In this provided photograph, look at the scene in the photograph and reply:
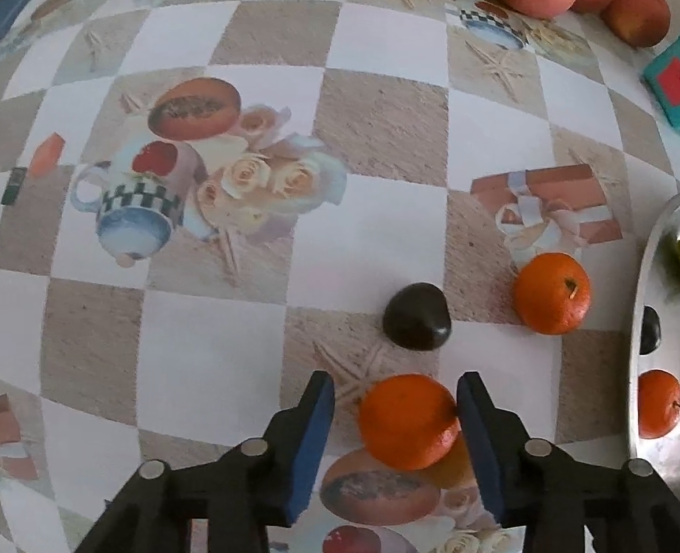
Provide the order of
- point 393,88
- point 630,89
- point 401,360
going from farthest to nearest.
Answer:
point 630,89 → point 393,88 → point 401,360

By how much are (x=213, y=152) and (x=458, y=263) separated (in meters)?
0.12

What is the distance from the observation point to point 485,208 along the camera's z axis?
6.14 inches

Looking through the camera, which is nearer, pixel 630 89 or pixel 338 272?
pixel 338 272

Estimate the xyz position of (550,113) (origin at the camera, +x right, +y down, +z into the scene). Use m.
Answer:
(0.124, -0.101, 0.170)

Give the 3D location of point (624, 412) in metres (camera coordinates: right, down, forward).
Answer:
(0.159, 0.078, 0.143)

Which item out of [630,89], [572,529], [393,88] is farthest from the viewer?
[630,89]

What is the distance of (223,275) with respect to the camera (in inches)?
5.71

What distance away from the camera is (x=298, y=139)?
15.7 cm

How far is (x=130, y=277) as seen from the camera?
0.466 feet

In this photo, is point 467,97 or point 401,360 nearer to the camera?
point 401,360

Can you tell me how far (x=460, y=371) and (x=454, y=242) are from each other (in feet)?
0.19

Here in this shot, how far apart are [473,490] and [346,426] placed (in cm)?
6.9

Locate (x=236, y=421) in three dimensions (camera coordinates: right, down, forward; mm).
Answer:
(-44, 59, 134)

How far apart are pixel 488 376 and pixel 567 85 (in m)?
0.20

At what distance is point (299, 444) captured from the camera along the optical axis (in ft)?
0.27

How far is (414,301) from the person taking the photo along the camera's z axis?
13.1 cm

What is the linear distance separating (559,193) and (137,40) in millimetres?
274

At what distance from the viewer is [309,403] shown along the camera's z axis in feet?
0.33

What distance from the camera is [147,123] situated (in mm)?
155

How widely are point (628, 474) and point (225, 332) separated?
5.72 inches

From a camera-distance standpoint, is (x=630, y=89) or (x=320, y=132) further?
(x=630, y=89)

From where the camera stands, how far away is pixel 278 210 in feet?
0.49
